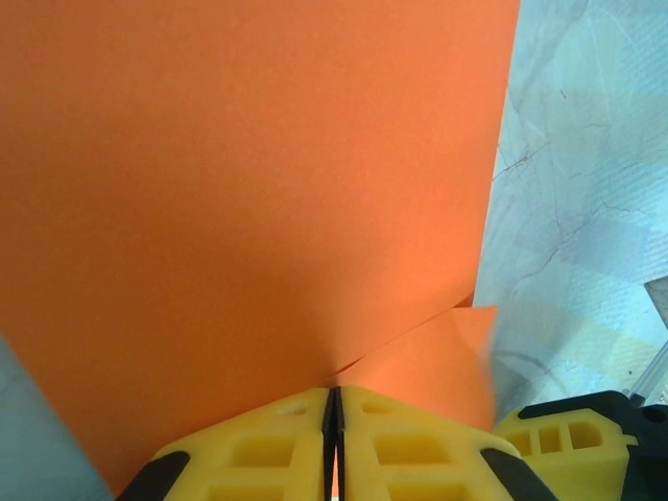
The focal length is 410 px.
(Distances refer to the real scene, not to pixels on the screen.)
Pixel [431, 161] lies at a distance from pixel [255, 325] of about 2 inches.
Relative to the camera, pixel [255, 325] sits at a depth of 3 inches.
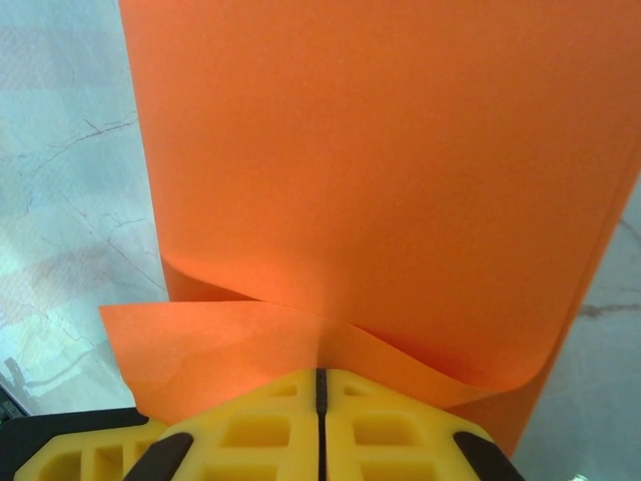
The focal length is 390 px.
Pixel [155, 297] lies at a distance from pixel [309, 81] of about 4 inches.
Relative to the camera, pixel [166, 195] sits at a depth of 4 inches.
